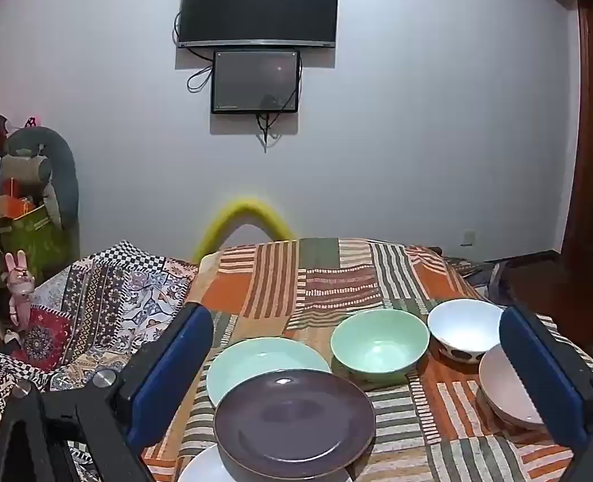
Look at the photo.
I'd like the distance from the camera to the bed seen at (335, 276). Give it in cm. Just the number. 88.3
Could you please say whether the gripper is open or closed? The gripper is open.
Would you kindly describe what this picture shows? Several plates and bowls sit on a patterned patchwork cloth between two blue-padded gripper fingers, with dark screens mounted on a pale wall behind.
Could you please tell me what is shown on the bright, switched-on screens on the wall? Nothing; the screens are dark.
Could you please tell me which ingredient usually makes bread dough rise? Usually yeast.
